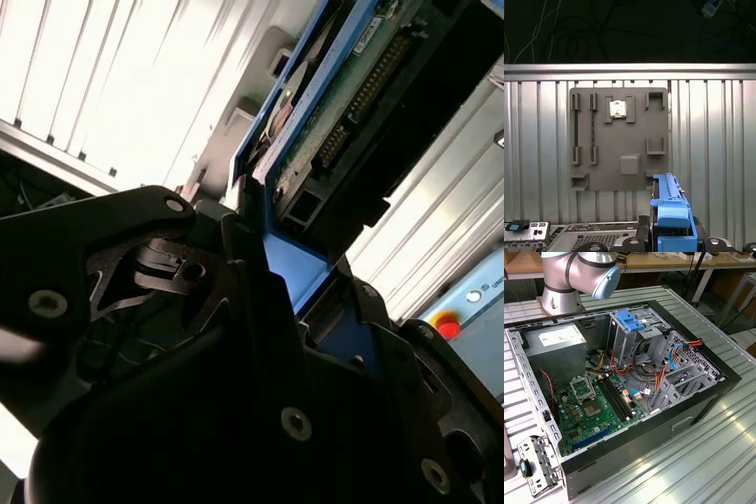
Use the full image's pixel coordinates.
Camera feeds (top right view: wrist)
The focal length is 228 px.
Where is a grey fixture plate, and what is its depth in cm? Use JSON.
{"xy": [619, 138], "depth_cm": 47.9}
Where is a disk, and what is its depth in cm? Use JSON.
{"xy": [670, 211], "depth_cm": 12.7}
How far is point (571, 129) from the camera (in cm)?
46.8
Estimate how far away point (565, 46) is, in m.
1.305
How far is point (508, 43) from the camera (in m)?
1.293
